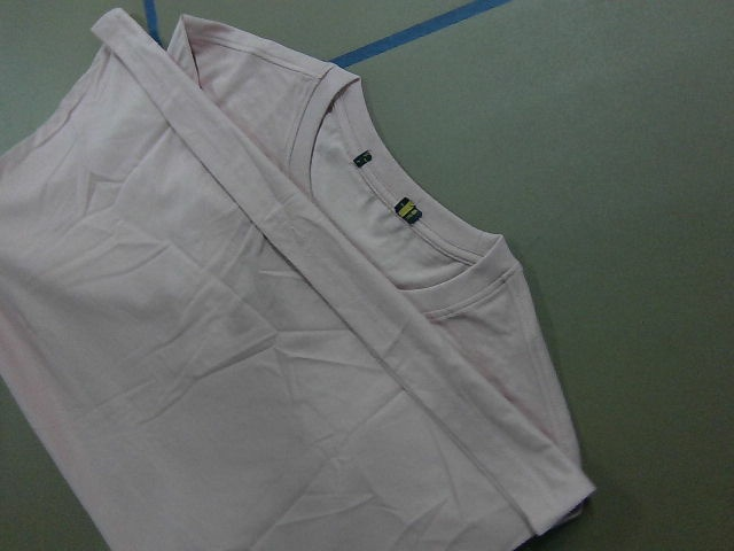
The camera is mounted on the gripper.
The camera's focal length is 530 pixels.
From the camera's point of view, which is nearer: the spot at pixel (x=20, y=188) or the spot at pixel (x=226, y=287)?
spot at pixel (x=226, y=287)
Report the depth value at the spot at pixel (x=111, y=286). (in metres) Leave out the unit.
0.424
what is distance of the spot at pixel (x=615, y=84) to the camera
(in metres) Leave out the unit.
0.328
In this picture, how far from the camera is the spot at pixel (x=272, y=518), in metres? Leave out the unit.
0.364
Report the depth value at the spot at pixel (x=83, y=290). (in metres) Leave out the unit.
0.433
What depth does the camera see the spot at pixel (x=278, y=59) at, in metres? Leave out the unit.
0.400
